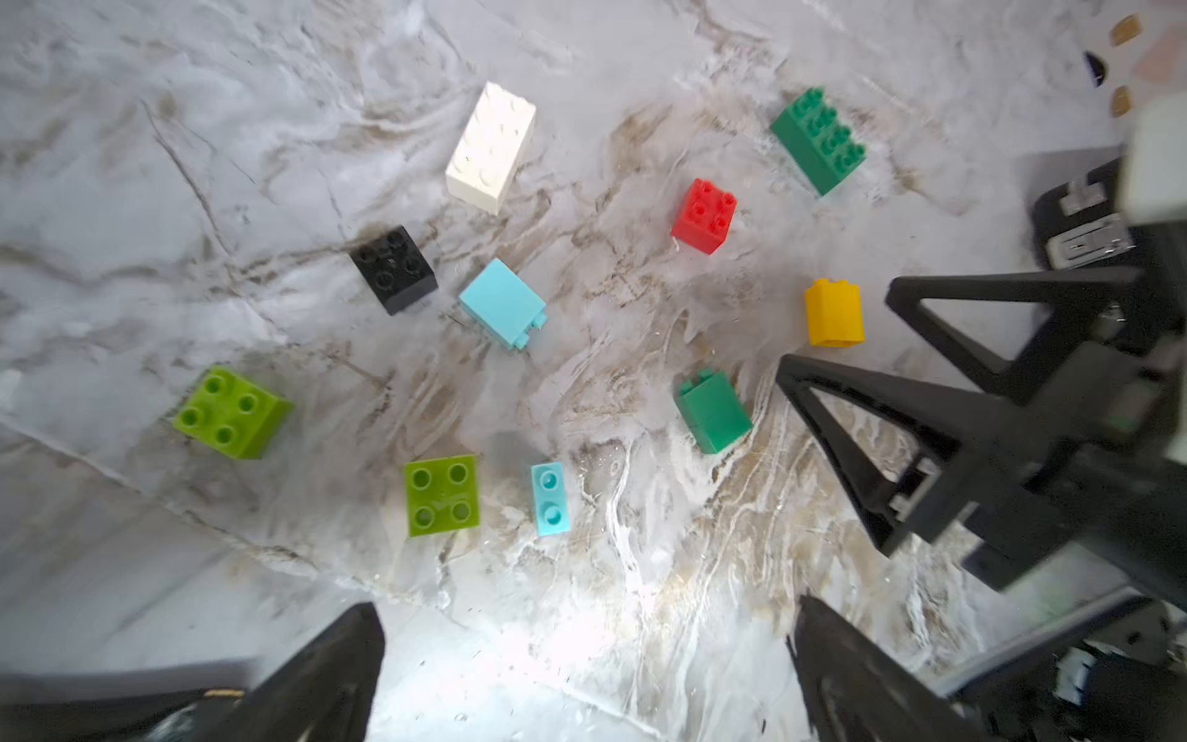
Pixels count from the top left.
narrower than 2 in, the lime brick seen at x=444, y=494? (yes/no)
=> Yes
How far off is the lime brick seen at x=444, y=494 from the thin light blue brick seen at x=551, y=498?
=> 2.0 in
